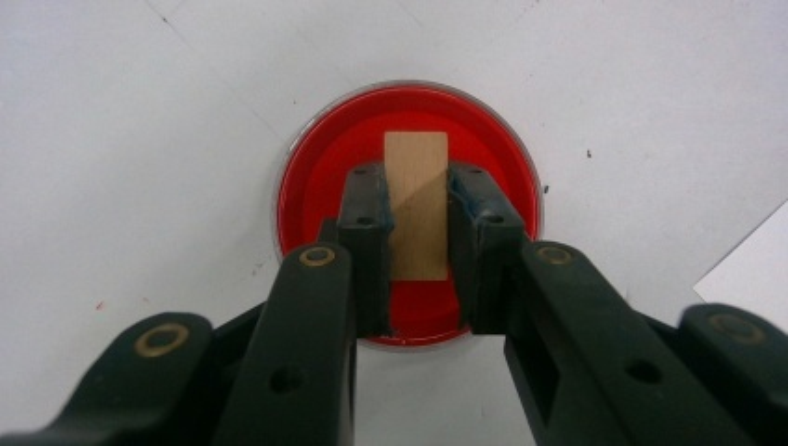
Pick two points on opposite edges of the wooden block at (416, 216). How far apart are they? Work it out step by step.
Physical span: about 3.8 cm
Opposite edges: (416, 132), (416, 279)
Span in pixels = 279 - 132 = 147 px
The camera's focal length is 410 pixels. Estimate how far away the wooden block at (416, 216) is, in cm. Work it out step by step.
Distance = focal length * physical span / span in pixels = 410 * 3.8 / 147 = 10.6 cm
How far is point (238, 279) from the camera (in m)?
0.131
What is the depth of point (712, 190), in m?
0.129
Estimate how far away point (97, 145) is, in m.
0.133
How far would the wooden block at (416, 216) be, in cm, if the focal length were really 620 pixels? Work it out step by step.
Distance = focal length * physical span / span in pixels = 620 * 3.8 / 147 = 16.0 cm
